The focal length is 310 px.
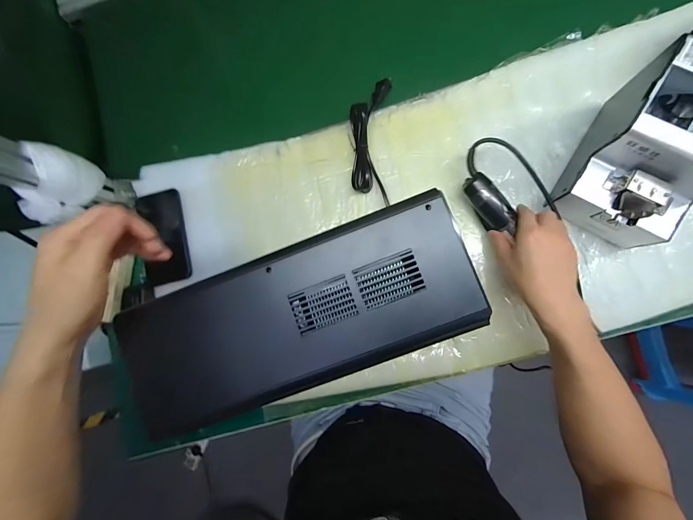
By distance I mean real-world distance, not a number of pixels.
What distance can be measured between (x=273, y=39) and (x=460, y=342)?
2.213ft

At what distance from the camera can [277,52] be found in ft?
2.13

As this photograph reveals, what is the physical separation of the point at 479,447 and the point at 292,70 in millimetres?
803

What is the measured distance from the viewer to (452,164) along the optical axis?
1.568ft

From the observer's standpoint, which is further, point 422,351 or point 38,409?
point 422,351

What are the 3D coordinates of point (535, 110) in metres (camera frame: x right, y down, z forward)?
(0.292, -0.229, 0.471)

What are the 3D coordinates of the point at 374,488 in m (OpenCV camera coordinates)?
(0.040, 0.311, 0.433)

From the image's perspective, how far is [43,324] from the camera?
251 millimetres

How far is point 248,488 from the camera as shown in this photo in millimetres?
1351

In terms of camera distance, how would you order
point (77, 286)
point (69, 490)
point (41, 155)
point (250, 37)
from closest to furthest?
point (77, 286)
point (69, 490)
point (41, 155)
point (250, 37)

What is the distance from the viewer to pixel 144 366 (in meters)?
0.34

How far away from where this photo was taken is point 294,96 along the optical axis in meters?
0.68

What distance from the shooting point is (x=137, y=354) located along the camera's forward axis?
33.7cm

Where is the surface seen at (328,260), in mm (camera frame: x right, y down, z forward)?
(-16, 0, 299)

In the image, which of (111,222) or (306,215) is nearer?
(111,222)

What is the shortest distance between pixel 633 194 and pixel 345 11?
0.63 metres

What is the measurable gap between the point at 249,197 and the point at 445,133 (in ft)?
1.09

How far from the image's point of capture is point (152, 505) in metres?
1.24

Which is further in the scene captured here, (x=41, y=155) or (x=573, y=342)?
(x=41, y=155)

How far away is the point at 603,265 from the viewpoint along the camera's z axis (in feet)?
1.46

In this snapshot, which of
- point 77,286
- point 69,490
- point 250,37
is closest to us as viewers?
point 77,286

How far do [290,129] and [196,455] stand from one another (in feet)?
4.44

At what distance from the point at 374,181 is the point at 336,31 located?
399 mm
